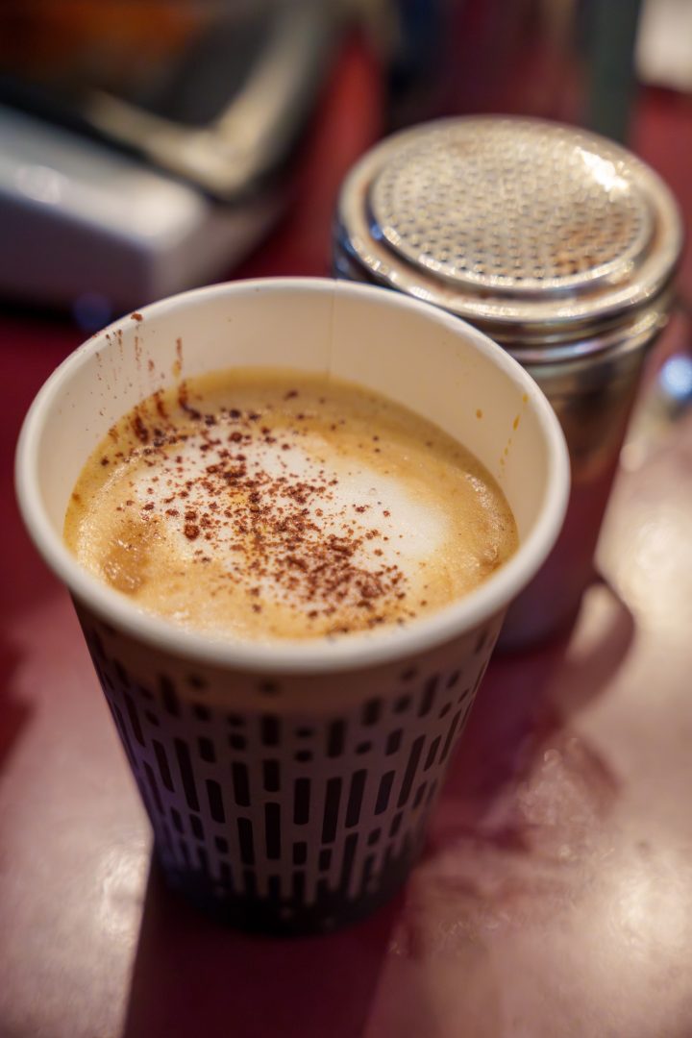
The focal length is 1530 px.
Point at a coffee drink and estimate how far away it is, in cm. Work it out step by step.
Location: (285, 508)
Edge pixels: (70, 500), (512, 521)
Span in pixels = √((512 - 70)² + (521 - 500)²) = 442 px
True span ≈ 7.6 cm
Depth = focal length × true span / span in pixels = 1530 × 7.6 / 442 = 26.3 cm
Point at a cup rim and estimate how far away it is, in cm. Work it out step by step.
Location: (310, 647)
Edge pixels: (20, 509), (559, 527)
Span in pixels = √((559 - 20)² + (527 - 509)²) = 539 px
True span ≈ 7.7 cm
Depth = focal length × true span / span in pixels = 1530 × 7.7 / 539 = 21.9 cm
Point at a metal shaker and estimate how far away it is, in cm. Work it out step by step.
Location: (528, 286)
Edge pixels: (470, 120), (590, 581)
Span in pixels = √((590 - 470)² + (581 - 120)²) = 476 px
True span ≈ 9.6 cm
Depth = focal length × true span / span in pixels = 1530 × 9.6 / 476 = 30.9 cm
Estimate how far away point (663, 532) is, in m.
0.371
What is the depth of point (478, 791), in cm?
31.2
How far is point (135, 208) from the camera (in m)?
0.404
